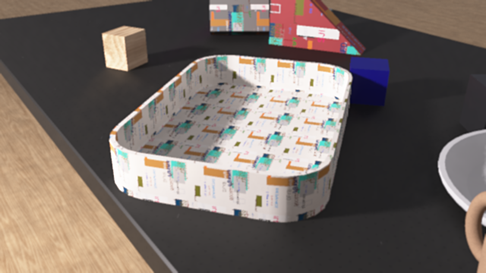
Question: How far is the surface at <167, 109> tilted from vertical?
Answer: Around 0°.

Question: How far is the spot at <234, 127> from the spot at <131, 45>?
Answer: Around 25.8 centimeters.

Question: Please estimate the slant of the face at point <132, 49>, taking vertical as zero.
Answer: Around 0°.

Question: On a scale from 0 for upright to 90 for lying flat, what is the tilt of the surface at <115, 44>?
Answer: Around 0°.

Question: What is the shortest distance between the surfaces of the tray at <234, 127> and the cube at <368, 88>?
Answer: Around 0.4 centimeters.

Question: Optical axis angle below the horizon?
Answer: Around 27°.

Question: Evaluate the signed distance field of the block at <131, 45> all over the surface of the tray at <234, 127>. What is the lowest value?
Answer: Around 13.5 centimeters.

